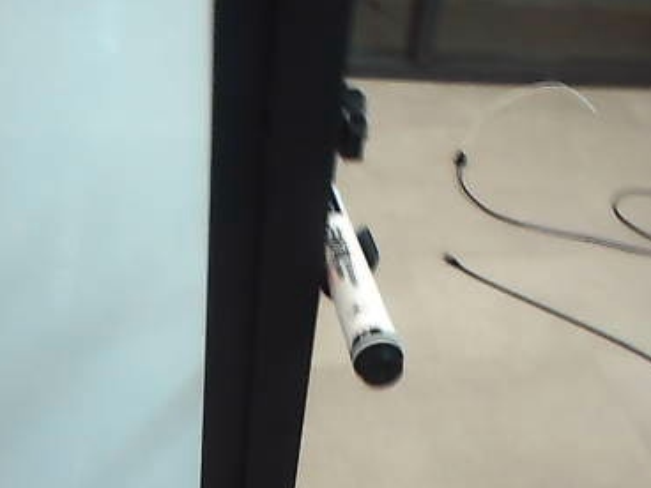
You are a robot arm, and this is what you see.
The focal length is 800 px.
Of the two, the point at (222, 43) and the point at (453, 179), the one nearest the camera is the point at (222, 43).
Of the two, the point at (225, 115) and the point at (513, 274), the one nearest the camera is the point at (225, 115).
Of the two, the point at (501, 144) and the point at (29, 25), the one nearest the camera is the point at (29, 25).
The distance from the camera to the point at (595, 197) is 2.10 m.
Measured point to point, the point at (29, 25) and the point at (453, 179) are 1.91 m apart.
